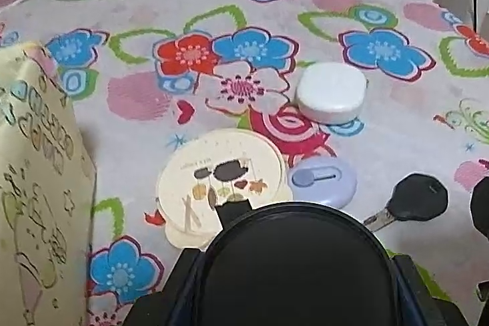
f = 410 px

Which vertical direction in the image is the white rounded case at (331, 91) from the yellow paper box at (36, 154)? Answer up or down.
up
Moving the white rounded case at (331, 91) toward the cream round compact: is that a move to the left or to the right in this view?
left
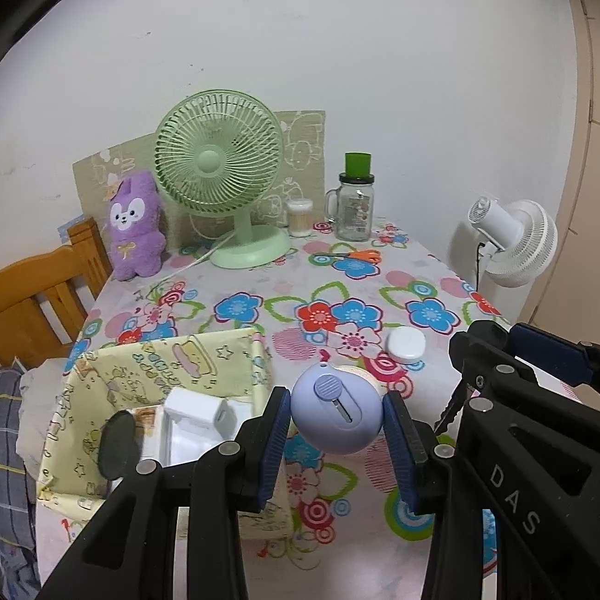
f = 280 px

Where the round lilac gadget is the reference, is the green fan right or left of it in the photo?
left
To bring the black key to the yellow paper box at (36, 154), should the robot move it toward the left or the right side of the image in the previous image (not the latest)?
left
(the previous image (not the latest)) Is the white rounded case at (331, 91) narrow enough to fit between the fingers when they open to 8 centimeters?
yes
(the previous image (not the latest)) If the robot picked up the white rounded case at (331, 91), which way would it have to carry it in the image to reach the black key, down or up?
down
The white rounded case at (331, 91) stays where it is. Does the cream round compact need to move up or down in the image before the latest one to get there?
up
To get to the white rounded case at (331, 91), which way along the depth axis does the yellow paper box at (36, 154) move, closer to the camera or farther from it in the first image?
farther
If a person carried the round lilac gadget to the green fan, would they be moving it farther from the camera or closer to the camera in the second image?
farther
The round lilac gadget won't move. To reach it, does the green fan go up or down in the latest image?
down
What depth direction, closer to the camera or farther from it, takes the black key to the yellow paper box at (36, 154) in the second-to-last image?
closer
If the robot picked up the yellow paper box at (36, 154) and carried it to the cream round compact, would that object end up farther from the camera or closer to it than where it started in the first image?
farther
